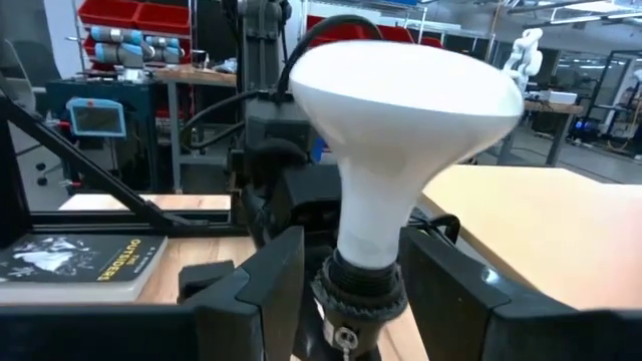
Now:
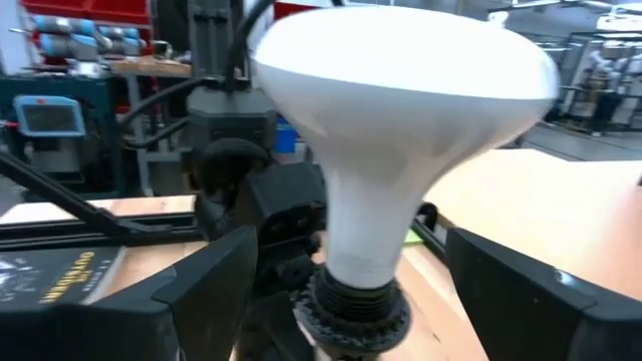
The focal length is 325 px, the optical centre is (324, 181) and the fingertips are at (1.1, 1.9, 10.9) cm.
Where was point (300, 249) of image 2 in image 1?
[325, 240]
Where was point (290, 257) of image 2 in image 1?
[315, 245]
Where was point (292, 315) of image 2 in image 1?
[311, 290]
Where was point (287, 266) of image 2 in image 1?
[311, 252]
